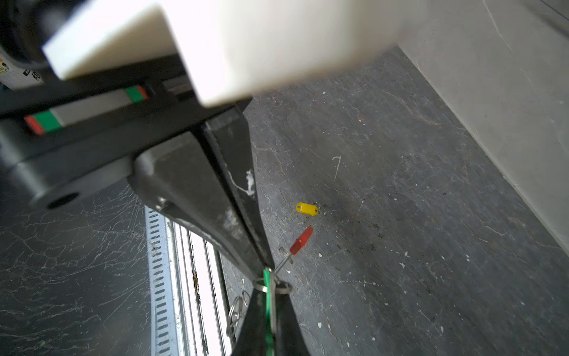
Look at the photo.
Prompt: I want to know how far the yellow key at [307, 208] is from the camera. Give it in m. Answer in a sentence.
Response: Seen from the camera, the yellow key at [307, 208] lies at a depth of 0.444 m.

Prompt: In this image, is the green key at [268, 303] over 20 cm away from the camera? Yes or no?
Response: No

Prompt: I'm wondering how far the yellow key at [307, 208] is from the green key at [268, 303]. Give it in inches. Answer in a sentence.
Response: Going straight from the green key at [268, 303] to the yellow key at [307, 208] covers 14.9 in.

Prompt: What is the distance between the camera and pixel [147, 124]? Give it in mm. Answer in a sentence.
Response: Seen from the camera, pixel [147, 124] lies at a depth of 66 mm.

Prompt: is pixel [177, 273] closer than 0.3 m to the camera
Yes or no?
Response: No

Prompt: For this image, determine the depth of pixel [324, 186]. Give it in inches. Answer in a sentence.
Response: The z-distance from the camera to pixel [324, 186] is 18.5 in.

